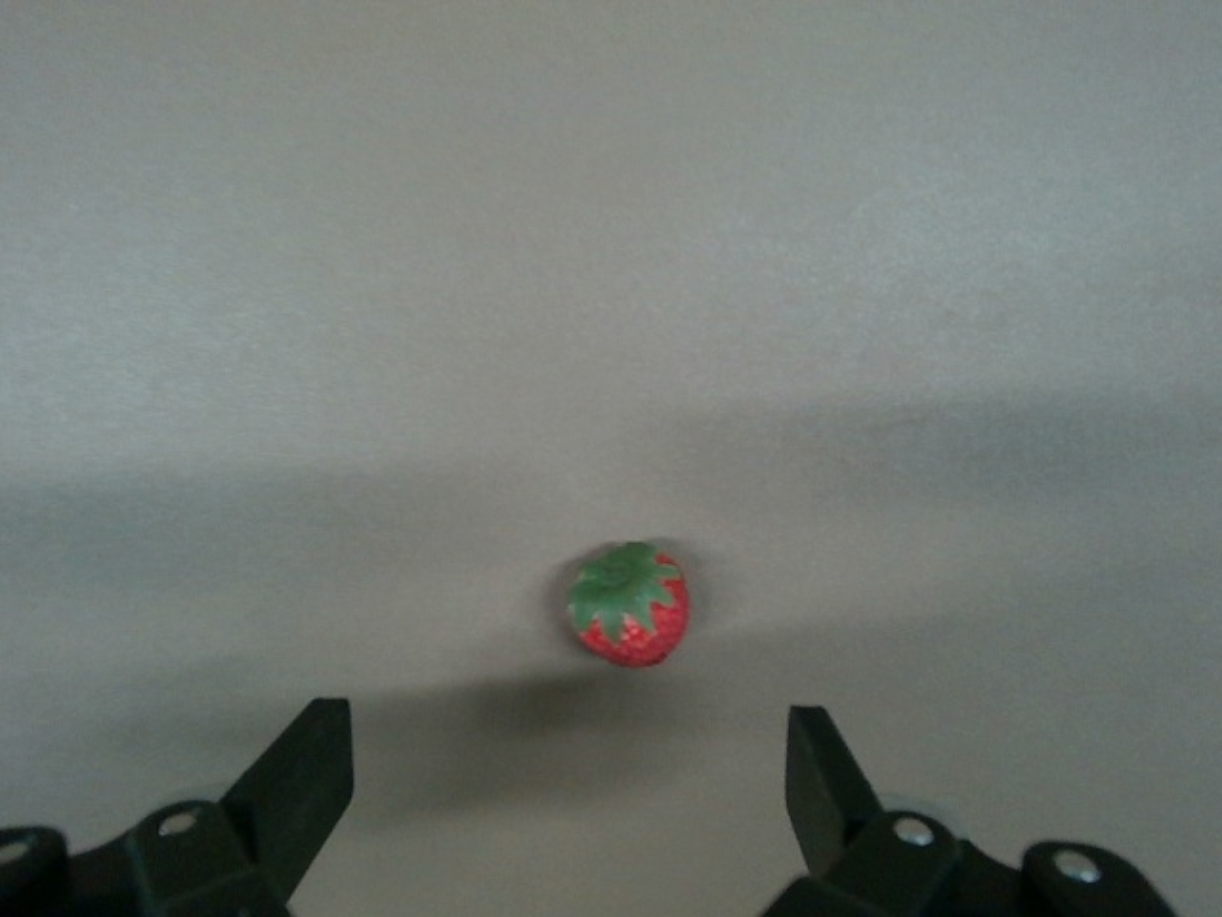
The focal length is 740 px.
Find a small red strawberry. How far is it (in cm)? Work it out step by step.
Pixel: (631, 593)
Edges: (629, 543), (629, 665)
Size in the image = 665 - 543 = 122 px
Actual size ~ 3.2 cm
Distance from the camera = focal length * actual size / size in the image = 740 * 3.2 / 122 = 19.4 cm
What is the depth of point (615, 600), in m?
0.189
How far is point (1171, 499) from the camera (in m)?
0.216
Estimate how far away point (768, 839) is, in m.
0.219
